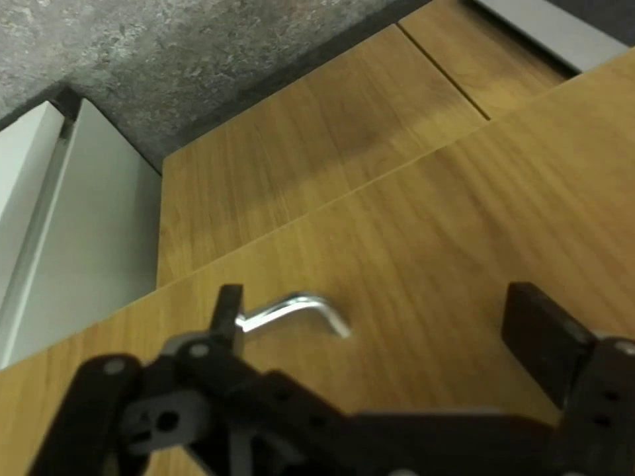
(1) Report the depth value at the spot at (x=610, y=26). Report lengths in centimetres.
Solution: 54.9cm
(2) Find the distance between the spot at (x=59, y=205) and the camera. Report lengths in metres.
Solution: 0.631m
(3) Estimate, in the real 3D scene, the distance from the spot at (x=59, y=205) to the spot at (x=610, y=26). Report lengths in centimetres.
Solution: 69.2cm
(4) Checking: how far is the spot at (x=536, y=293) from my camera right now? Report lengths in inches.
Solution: 6.0in
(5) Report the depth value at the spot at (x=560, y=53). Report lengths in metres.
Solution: 0.560m
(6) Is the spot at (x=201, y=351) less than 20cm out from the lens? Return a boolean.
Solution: True
